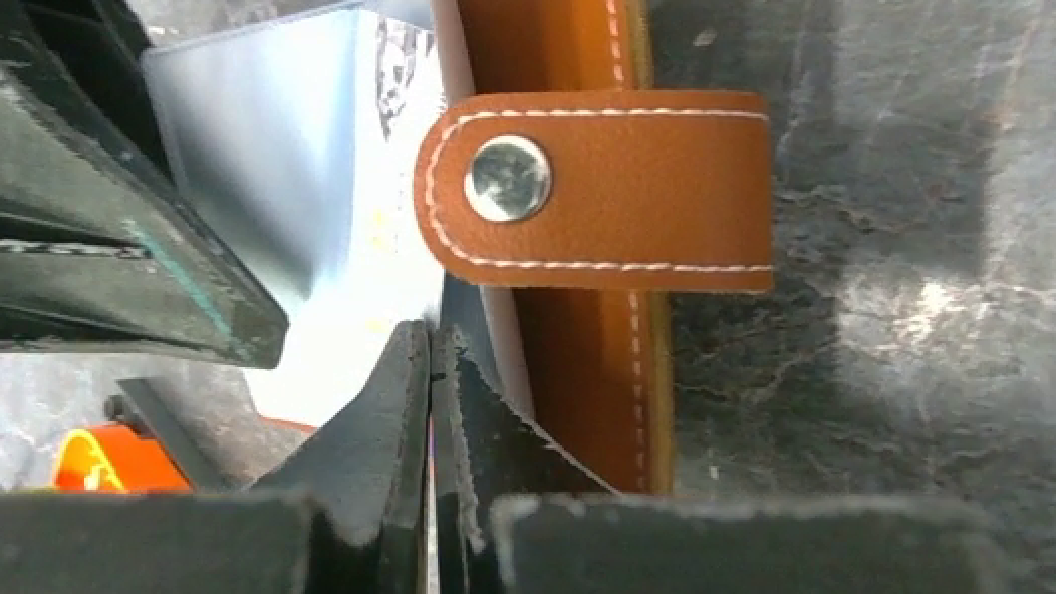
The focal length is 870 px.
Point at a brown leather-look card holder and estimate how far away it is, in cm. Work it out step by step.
Position in the image: (649, 225)
Edges: (432, 247), (743, 93)
Span in the image = √((743 - 432)² + (247 - 93)²) = 347 px
Physical span ≈ 3.9 cm
Distance from the camera = focal length · physical span / span in the image = 870 · 3.9 / 347 = 9.8 cm
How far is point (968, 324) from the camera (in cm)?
10.5
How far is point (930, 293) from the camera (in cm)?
10.8
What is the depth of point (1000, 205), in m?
0.102
